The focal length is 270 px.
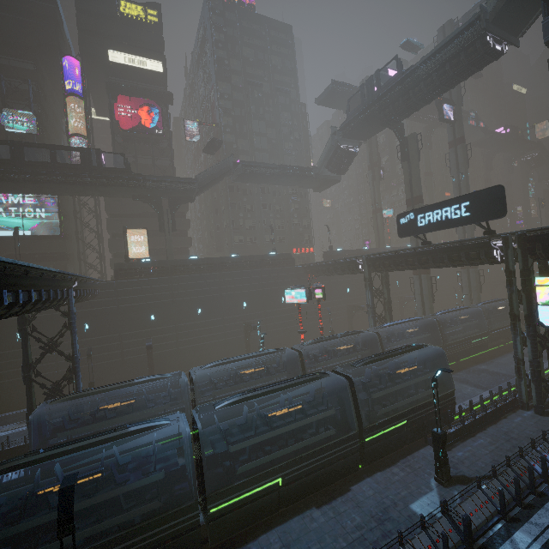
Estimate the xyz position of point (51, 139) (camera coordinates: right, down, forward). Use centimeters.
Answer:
(-3426, -2079, 4225)

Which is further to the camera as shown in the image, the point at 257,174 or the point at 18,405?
the point at 257,174

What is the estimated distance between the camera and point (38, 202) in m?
36.8

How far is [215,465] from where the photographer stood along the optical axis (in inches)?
543

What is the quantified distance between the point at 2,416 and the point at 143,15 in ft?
190

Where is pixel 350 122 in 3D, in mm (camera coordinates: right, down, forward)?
(9982, -20021, 36094)

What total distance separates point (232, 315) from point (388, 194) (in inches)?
2323

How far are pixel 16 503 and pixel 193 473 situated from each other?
6321mm

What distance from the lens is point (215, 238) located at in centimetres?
5097

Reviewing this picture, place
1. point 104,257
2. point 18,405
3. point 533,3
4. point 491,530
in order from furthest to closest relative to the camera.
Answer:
1. point 104,257
2. point 18,405
3. point 533,3
4. point 491,530

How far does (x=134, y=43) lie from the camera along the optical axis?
1738 inches

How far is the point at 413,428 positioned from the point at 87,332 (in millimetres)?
32003

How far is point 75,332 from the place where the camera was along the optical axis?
1883 cm

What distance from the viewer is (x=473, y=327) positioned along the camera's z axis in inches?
1296

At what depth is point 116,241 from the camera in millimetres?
40812

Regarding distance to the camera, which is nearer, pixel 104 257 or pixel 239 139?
pixel 104 257

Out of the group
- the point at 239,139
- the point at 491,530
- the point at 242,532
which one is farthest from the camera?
the point at 239,139

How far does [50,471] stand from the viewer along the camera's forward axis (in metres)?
14.2

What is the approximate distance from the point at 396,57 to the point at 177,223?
35941mm

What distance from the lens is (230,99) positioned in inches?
1918

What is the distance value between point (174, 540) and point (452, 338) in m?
29.6

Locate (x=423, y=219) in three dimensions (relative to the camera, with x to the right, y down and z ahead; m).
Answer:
(11.49, -4.27, 21.19)
